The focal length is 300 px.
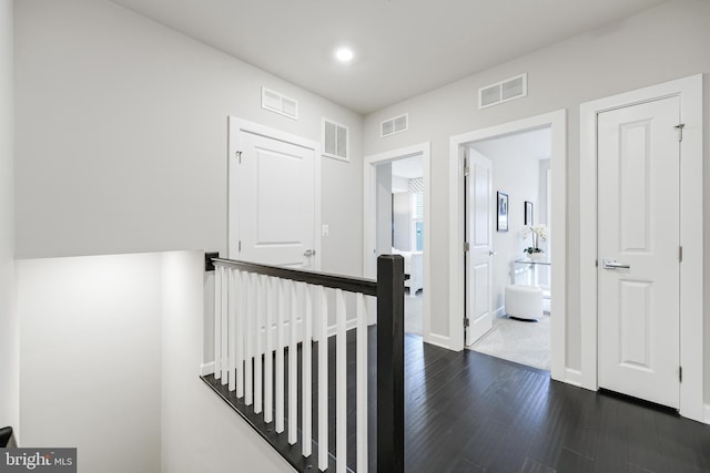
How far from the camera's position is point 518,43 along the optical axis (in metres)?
2.45

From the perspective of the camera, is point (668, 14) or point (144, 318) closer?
point (668, 14)

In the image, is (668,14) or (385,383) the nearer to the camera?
(385,383)

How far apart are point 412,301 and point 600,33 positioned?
424 centimetres

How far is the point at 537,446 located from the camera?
1689 mm

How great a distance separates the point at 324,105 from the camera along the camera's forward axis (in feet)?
11.4

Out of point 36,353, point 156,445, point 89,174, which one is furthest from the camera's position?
point 156,445

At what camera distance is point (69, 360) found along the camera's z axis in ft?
8.54

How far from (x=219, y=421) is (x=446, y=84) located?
363 cm

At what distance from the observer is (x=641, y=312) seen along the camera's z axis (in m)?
2.11

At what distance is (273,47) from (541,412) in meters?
3.45

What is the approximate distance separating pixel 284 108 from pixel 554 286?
9.86 feet

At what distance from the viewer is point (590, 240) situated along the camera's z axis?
7.52 ft

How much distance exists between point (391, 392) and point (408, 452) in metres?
0.92

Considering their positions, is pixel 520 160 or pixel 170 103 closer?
pixel 170 103

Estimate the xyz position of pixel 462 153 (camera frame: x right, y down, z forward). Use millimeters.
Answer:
(1114, -865, 3102)

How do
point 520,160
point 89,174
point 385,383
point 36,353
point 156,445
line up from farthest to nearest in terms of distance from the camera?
point 520,160
point 156,445
point 36,353
point 89,174
point 385,383

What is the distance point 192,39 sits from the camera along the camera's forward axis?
2.42m

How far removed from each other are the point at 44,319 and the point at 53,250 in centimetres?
114

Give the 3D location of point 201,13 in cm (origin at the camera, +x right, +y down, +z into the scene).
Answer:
(-111, -161, 215)

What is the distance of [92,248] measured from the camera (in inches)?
78.2

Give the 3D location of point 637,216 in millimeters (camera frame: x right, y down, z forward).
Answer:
(2012, -142, 2125)

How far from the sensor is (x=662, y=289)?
2031mm
